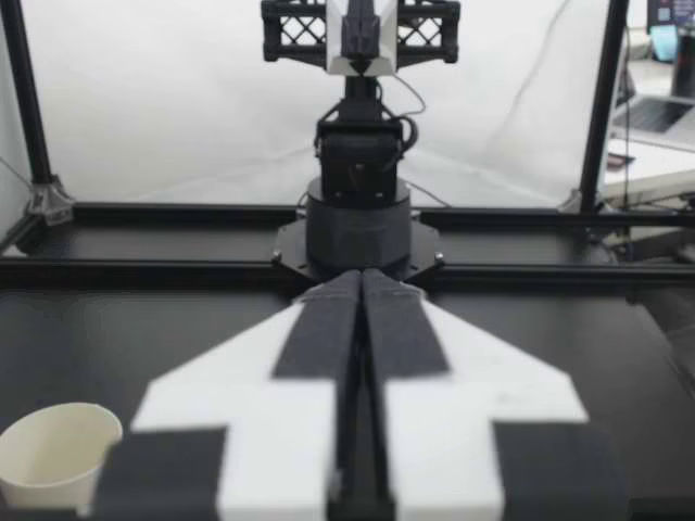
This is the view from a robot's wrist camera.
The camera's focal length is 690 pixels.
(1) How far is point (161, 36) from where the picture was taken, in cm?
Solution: roughly 77.3cm
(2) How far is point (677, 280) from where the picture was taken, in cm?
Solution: roughly 70.0cm
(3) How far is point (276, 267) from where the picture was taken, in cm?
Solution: roughly 65.7cm
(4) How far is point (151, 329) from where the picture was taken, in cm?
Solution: roughly 58.8cm
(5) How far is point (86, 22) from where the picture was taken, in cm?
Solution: roughly 74.8cm
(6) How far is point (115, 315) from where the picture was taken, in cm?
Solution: roughly 60.9cm
